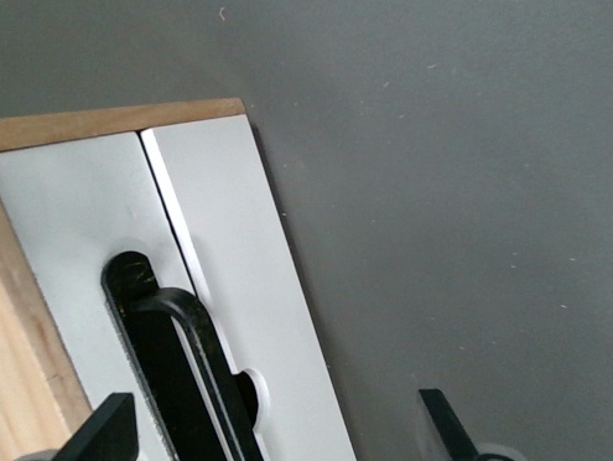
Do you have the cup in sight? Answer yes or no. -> No
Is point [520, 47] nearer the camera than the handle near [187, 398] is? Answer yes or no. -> No
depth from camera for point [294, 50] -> 32.0cm
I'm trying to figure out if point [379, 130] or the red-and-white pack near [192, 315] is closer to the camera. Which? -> No red-and-white pack in this image
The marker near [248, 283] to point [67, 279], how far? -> Not in view
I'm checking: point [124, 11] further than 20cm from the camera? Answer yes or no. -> Yes
